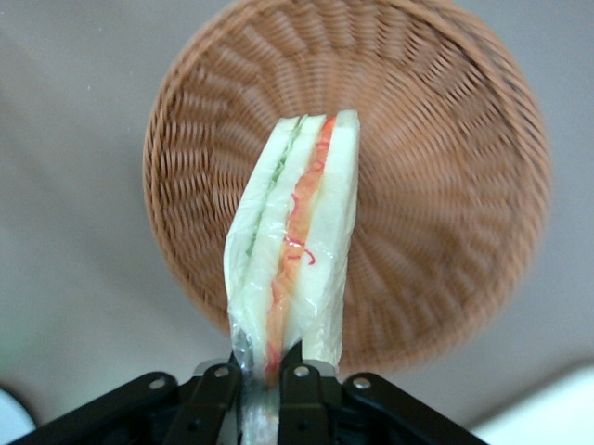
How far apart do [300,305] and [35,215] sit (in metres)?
0.39

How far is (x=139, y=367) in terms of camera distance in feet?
1.39

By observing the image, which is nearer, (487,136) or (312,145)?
(312,145)

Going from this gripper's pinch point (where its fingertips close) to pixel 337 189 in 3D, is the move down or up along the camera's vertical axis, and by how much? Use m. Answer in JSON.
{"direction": "up", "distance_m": 0.070}

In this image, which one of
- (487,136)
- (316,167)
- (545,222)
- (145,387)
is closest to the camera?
(145,387)

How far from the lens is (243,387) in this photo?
0.13 meters

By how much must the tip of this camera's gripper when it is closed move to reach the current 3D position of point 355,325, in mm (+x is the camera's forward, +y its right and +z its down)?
(150, 60, 33)

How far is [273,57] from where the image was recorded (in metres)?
0.27

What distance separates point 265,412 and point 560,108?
0.28 m

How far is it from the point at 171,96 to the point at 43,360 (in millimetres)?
402

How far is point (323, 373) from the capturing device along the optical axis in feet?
0.40

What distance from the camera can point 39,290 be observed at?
1.395 feet

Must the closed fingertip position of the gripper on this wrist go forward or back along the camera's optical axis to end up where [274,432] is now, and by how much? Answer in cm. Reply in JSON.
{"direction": "back", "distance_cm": 3.6}

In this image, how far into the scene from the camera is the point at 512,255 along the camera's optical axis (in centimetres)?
24.1

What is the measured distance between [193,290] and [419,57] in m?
0.26

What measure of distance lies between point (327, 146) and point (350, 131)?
16mm

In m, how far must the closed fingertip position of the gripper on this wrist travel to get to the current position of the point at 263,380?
0.03

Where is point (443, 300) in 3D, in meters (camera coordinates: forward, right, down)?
(0.280, 0.112, 0.057)

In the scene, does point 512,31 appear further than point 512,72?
Yes

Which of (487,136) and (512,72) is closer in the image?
(512,72)

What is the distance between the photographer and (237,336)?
0.459 ft

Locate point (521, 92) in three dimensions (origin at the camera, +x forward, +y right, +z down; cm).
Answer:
(21.3, 13.2, -8.1)

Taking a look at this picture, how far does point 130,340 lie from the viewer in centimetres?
41.5

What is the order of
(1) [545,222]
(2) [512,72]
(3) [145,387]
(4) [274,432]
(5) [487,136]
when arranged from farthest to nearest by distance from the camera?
(1) [545,222] > (5) [487,136] > (2) [512,72] > (4) [274,432] > (3) [145,387]

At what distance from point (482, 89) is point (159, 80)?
0.862 ft

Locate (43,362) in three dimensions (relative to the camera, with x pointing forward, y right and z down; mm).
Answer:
(458, -328, 173)

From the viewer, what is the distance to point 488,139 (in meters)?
0.24
